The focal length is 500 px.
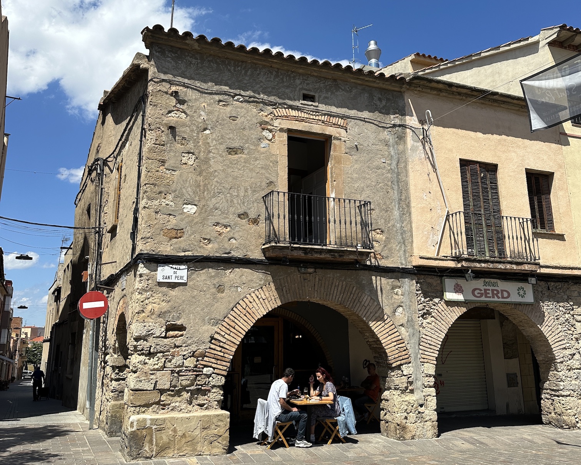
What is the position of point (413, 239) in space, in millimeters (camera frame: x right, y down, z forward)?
(2422, 148, 9945)

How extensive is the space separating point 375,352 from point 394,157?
155 inches

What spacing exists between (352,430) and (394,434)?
2.76ft

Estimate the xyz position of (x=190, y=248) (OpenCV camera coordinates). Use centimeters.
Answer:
(-166, 27, 834)

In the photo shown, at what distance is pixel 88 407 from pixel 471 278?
28.8 ft

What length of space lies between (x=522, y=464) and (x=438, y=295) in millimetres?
3309

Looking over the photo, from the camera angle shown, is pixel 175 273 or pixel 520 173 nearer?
pixel 175 273

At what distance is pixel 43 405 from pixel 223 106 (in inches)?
536

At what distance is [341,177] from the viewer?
31.7 feet

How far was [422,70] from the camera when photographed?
36.2ft

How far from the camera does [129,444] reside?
7.27 metres

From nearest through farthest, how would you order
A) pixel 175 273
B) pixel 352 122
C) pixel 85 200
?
pixel 175 273
pixel 352 122
pixel 85 200

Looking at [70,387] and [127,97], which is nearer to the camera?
[127,97]

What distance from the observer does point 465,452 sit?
28.1 feet

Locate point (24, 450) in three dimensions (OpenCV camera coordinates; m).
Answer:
(-4.23, 3.46, 8.01)

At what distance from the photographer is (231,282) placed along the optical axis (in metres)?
8.46

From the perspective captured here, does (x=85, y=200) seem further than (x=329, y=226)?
Yes

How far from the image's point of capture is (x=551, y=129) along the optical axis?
11945 millimetres

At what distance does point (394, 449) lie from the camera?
852 cm

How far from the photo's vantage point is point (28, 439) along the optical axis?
9.05 m

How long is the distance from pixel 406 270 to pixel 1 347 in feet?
155

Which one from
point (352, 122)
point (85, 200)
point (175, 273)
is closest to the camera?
point (175, 273)

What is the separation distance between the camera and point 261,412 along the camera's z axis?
8.58 metres
